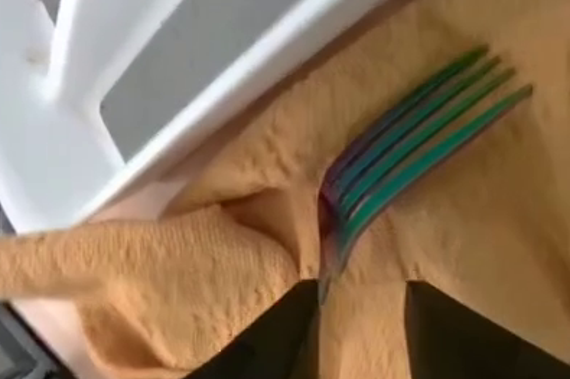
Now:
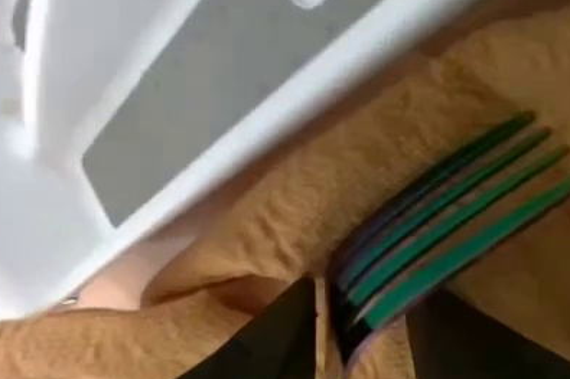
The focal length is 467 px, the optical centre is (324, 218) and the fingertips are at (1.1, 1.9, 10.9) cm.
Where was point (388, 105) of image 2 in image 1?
[375, 39]
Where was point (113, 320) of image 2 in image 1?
[141, 227]
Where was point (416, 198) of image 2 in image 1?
[398, 114]
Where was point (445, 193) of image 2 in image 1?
[420, 111]
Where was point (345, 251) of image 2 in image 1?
[337, 165]
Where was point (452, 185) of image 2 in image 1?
[425, 104]
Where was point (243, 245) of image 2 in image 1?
[250, 159]
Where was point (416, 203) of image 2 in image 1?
[399, 119]
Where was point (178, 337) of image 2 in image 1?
[195, 242]
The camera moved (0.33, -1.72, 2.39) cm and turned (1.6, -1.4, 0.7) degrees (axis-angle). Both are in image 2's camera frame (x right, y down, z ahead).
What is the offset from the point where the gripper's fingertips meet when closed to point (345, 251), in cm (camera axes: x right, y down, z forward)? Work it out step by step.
In image 1: (337, 165)
Lens distortion: small
With the camera's turn undone = (337, 165) rotated by (-1.6, 1.4, -0.7) degrees = (348, 178)
Parallax in y = 178 - 251 = -73 px
Pixels from centre = 178 - 218 = -40 px
Depth = (focal length * move down - pixels from centre * move ahead) / parallax = (467 * (-1.72) - (-40) * 2.39) / (-73) = (-803.24 - (-95.6)) / (-73) = -707.64 / (-73) = 9.7 cm
Right of the camera = (x - centre x) * depth / focal length = (345 - 324) * 9.7 / 467 = 0.4 cm
Down from the camera = (y - centre y) * depth / focal length = (251 - 218) * 9.7 / 467 = 0.7 cm
From the fingertips = (right, down, depth) - fingertips = (0.4, 0.7, 9.7) - (1.1, 1.9, 10.9) = (-0.7, -1.2, -1.2) cm
Would the fingertips close on that exact spot? maybe
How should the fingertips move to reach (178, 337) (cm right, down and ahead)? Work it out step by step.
In image 1: (195, 242)
Lens distortion: small
With the camera's turn undone = (195, 242) rotated by (-1.6, 1.4, -0.7) degrees = (207, 256)
Parallax in y = 256 - 337 = -81 px
Pixels from centre = 256 - 218 = 38 px
Depth = (focal length * move down - pixels from centre * move ahead) / parallax = (467 * (-1.72) - 38 * 2.39) / (-81) = (-803.24 - 90.82) / (-81) = -894.06 / (-81) = 11.0 cm
Right of the camera = (x - centre x) * depth / focal length = (178 - 324) * 11.0 / 467 = -3.4 cm
Down from the camera = (y - centre y) * depth / focal length = (337 - 218) * 11.0 / 467 = 2.8 cm
From the fingertips = (right, down, depth) - fingertips = (-3.4, 2.8, 11.0) - (1.1, 1.9, 10.9) = (-4.5, 0.9, 0.1) cm
Would the fingertips close on that exact spot? maybe
